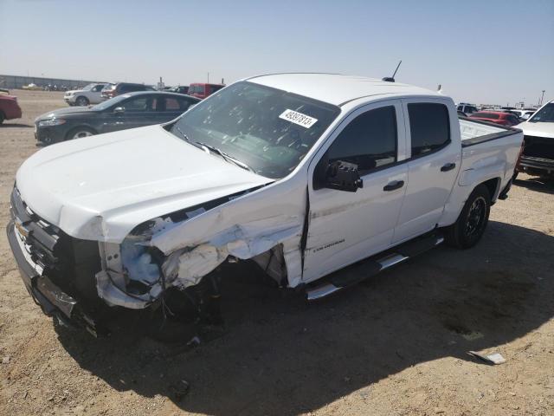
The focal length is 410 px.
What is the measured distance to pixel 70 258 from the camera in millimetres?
2516

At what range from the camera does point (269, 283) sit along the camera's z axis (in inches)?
134

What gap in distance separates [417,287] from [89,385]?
3.22 m

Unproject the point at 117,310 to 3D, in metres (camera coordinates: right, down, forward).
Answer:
(-1.03, 0.66, 2.66)

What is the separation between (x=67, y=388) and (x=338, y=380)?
71.8 inches

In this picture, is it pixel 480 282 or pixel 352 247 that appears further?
pixel 480 282

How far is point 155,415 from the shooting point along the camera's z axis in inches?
99.3

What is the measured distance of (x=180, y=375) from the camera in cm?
284

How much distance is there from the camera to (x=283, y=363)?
3061mm

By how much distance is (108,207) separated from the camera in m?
2.38

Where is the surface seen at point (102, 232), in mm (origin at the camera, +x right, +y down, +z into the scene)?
(-974, 138, 2305)

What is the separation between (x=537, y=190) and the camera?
9391 mm

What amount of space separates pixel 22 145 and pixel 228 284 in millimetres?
9457

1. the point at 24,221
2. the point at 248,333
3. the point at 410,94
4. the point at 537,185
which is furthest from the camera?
the point at 537,185

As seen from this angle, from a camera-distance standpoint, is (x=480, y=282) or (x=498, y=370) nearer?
(x=498, y=370)

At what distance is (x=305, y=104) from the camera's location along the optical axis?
141 inches

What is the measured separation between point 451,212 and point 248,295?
2584mm

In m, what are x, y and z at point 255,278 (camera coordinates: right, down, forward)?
(-0.18, 0.59, 3.45)

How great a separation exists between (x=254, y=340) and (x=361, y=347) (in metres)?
0.87

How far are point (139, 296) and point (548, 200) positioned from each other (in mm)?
8740

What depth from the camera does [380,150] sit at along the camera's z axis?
367 centimetres

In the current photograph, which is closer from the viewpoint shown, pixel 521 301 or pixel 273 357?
pixel 273 357

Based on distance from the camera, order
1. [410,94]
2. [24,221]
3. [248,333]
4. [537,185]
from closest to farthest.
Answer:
[24,221], [248,333], [410,94], [537,185]
